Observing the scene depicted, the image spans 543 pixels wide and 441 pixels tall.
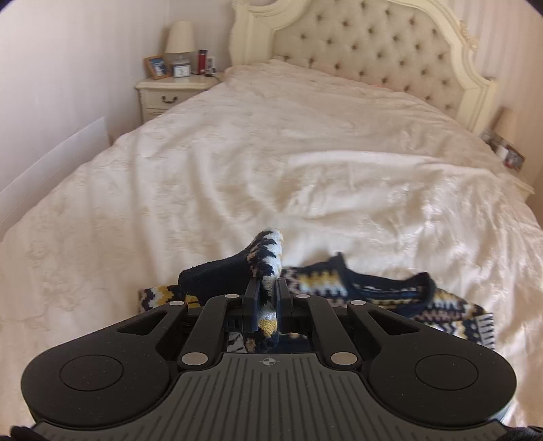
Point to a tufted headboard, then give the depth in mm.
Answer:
[366, 51], 1201 mm

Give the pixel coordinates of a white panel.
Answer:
(51,163)

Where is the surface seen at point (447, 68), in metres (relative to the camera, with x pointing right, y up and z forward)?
(1.175, 1.040, 1.090)

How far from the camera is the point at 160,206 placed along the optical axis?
442 millimetres

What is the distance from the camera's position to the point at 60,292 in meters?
0.266

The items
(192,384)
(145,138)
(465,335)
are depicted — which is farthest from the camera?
(145,138)

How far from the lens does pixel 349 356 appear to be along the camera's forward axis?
0.200 ft

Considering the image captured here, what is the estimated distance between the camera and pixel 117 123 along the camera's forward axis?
130.4 cm

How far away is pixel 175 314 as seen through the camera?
0.083m

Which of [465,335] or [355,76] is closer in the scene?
[465,335]

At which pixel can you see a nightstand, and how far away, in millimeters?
[169,91], 1338 millimeters

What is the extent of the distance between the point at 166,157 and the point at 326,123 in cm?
60.2

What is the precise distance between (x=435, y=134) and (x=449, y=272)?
0.924m

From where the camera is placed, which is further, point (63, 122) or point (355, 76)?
point (355, 76)

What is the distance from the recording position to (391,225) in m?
0.471

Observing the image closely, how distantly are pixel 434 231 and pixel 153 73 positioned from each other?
176.6cm

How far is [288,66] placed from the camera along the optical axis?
1.261 m

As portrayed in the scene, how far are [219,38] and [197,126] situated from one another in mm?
1241

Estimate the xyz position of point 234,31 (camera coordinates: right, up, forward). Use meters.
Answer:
(-0.221, 1.293, 1.288)

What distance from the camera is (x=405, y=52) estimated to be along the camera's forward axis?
1123 mm
